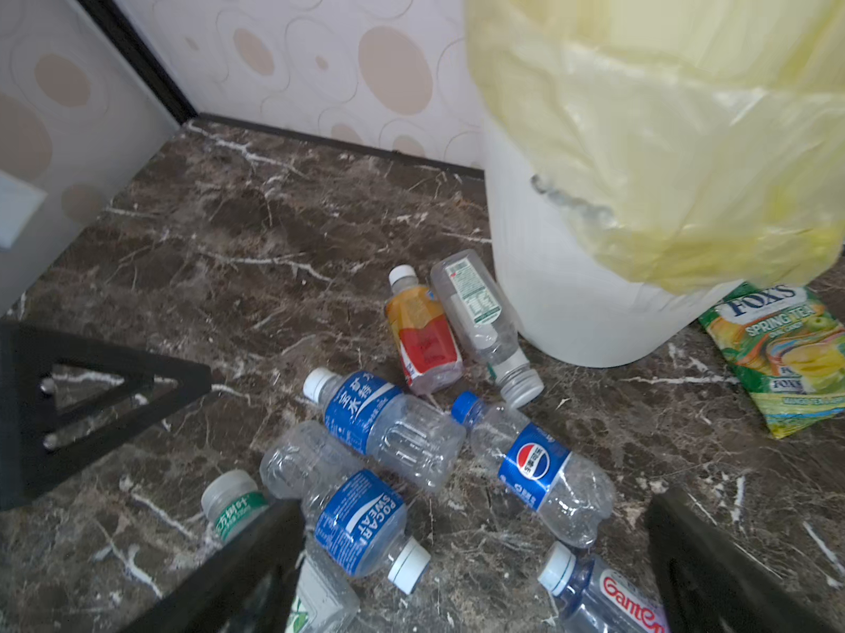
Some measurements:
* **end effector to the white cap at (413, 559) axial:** 0.11 m
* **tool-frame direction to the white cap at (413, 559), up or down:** Down
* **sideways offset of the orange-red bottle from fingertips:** Left: 0.05 m
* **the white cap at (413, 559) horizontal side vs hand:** Left
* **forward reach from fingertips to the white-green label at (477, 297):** 0.27 m
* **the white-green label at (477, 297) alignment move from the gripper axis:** Right: 0.01 m / down: 0.06 m
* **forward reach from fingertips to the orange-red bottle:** 0.24 m
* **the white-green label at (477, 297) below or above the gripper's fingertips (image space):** Above
